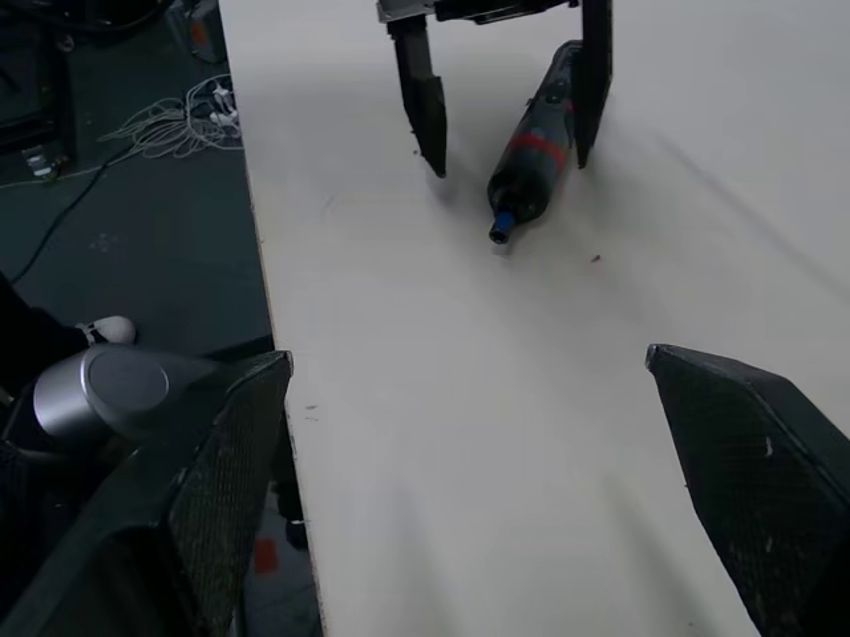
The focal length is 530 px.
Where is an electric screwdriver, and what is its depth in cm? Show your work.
Location: (533, 165)
Endpoints: (515, 130), (567, 156)
Size in pixels = √((567 - 515)² + (156 - 130)²) = 58 px
True size ≈ 3.2 cm
Depth = focal length × true size / size in pixels = 530 × 3.2 / 58 = 29.2 cm
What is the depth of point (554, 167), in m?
0.274
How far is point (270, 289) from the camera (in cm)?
28.1
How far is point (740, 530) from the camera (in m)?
0.074
